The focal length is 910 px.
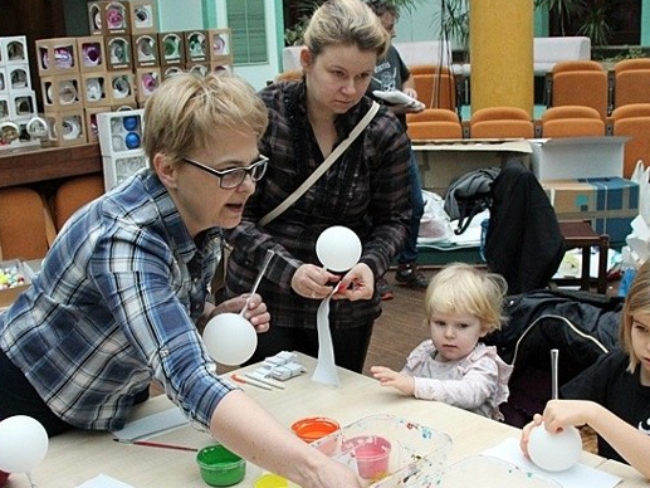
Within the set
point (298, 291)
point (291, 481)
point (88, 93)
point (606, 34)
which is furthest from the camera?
point (606, 34)

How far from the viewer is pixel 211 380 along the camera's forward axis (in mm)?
1422

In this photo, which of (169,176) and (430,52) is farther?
(430,52)

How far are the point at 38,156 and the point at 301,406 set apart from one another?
3.13 meters

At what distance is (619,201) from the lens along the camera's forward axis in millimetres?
5408

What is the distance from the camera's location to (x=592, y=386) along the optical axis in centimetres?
200

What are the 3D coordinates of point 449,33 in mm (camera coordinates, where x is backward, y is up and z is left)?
(-11642, 2668, -1579)

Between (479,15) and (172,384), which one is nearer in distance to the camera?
(172,384)

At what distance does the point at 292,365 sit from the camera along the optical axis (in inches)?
89.9

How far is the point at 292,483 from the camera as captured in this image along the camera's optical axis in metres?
1.45

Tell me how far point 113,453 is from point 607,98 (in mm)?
8214

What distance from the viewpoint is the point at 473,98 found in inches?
334

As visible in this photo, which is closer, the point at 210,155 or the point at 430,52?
the point at 210,155

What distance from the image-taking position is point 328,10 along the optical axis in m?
2.14

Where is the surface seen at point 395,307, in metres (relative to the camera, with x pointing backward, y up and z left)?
(-5.29, -0.37, -0.41)

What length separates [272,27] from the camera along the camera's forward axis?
952 cm

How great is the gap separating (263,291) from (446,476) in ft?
3.16

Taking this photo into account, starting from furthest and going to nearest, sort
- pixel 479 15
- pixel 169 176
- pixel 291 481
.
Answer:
pixel 479 15, pixel 169 176, pixel 291 481

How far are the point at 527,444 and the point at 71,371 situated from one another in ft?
2.92

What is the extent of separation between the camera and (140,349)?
1500 mm

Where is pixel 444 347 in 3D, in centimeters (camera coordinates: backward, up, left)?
(-231, -27, -31)

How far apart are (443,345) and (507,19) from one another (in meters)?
6.43

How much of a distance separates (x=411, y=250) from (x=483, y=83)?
11.0 ft
